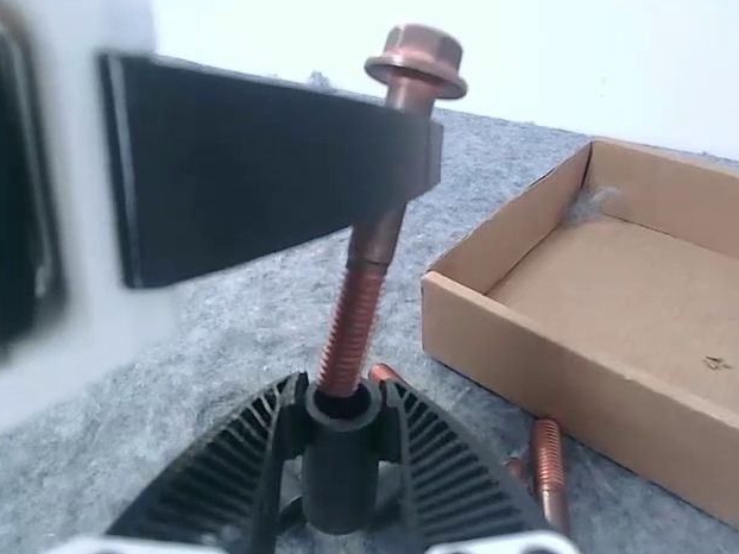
So how far away from us is the spot at pixel (532, 155) in this picture?
34.3 cm
I'd like to know the distance between the black sleeve at pixel (339, 468) and the spot at pixel (277, 388).
2.2 cm
What is the distance between the camera and the spot at pixel (493, 350)?
18.8 cm
